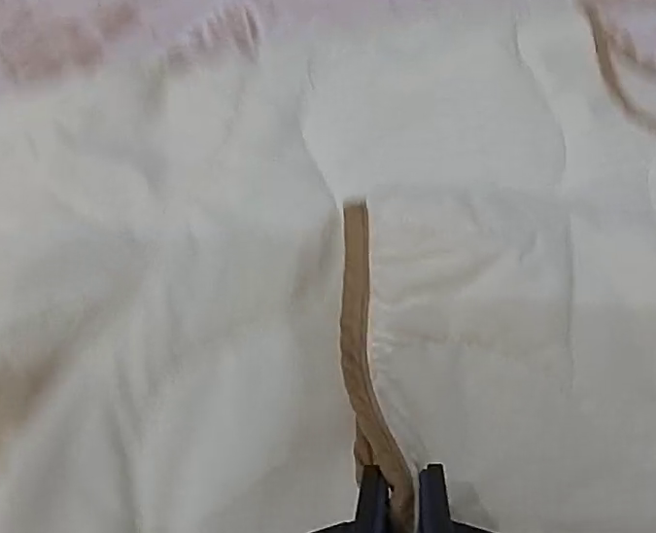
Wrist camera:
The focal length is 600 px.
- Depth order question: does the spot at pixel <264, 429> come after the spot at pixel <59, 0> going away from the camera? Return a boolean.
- false
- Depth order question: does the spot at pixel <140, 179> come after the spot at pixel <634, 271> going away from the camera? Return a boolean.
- true
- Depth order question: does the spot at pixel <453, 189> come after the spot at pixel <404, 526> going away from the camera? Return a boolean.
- true
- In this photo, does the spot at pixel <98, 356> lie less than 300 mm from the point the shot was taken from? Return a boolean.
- true
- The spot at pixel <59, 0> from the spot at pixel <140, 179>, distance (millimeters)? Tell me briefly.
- Just about 259 mm.
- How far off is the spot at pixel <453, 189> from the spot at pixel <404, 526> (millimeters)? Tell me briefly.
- About 128 mm, straight-line.
